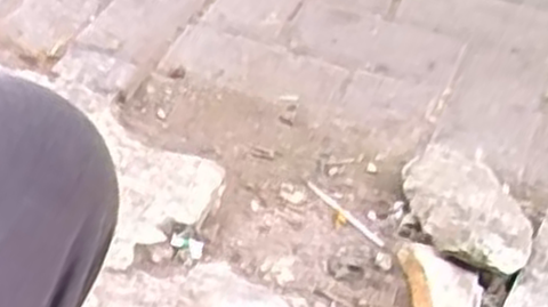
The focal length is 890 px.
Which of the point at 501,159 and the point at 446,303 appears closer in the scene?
the point at 446,303

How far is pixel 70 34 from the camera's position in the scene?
0.99 m

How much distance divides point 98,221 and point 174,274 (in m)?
0.36

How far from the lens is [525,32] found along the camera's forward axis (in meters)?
1.03

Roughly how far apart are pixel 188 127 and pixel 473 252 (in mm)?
317

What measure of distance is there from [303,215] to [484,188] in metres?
0.17

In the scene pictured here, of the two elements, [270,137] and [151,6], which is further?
[151,6]

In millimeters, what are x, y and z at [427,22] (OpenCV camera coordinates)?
(178, -152, 1030)

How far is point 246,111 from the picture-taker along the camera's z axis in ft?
3.04

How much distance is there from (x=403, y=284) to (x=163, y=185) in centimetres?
23.7

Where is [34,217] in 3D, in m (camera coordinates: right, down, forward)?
(-0.101, 0.027, 0.376)

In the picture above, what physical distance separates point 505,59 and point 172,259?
46.2 cm

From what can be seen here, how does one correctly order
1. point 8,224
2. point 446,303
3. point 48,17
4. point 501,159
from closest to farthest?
point 8,224
point 446,303
point 501,159
point 48,17

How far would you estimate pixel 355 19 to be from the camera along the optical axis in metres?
1.03

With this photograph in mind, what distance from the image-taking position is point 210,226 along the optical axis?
0.81 meters

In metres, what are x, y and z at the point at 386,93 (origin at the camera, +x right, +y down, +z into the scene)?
(0.121, -0.065, 0.955)

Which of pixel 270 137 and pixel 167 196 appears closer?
pixel 167 196

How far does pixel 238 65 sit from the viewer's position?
0.97m

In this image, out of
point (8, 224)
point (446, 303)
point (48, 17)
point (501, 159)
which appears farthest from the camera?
point (48, 17)

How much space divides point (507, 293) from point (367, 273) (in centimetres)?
12.2

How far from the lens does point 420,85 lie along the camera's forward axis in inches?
37.66

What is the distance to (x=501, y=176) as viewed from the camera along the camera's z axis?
0.86 meters

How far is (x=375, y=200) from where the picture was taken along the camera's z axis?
2.802ft
